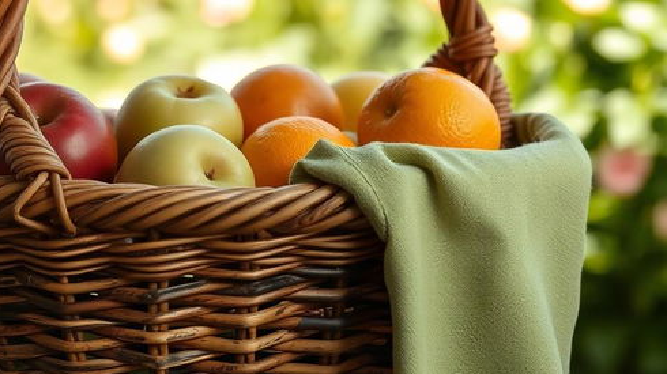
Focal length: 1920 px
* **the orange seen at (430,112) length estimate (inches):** 3.0
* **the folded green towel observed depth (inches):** 40.7
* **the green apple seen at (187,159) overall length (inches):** 2.7
